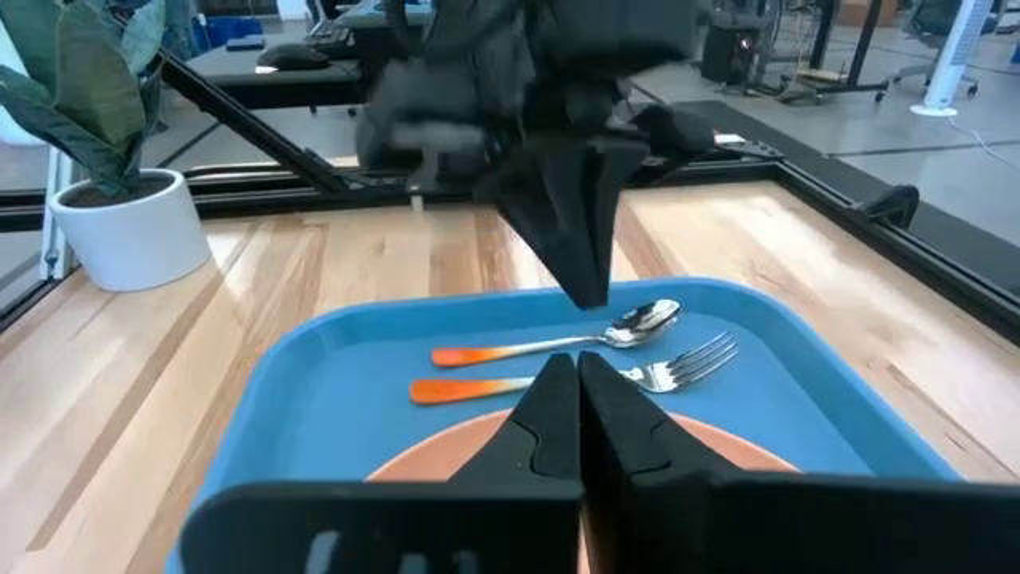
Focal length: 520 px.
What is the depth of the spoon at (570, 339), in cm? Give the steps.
Actual span ≈ 15.7 cm
Opposite edges: (451, 366), (677, 316)
Span in pixels = √((677 − 451)² + (366 − 316)²) = 231 px
Distance = focal length × actual span / span in pixels = 520 × 15.7 / 231 = 35.3 cm
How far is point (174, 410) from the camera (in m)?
0.306
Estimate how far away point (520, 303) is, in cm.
36.4
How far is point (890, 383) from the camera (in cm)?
31.3
